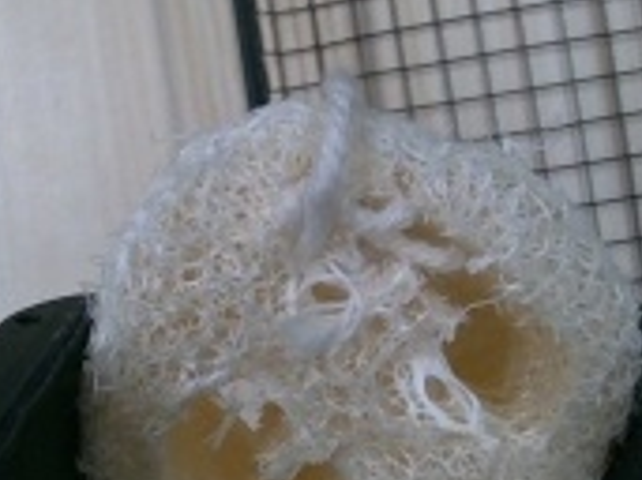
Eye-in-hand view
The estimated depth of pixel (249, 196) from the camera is 68 millimetres.
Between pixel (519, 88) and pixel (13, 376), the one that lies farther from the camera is pixel (519, 88).
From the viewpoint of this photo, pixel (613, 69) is 269 millimetres away.
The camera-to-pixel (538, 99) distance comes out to 268 millimetres.
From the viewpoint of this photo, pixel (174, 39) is 271 millimetres away.
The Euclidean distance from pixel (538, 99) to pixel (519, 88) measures 7 millimetres.
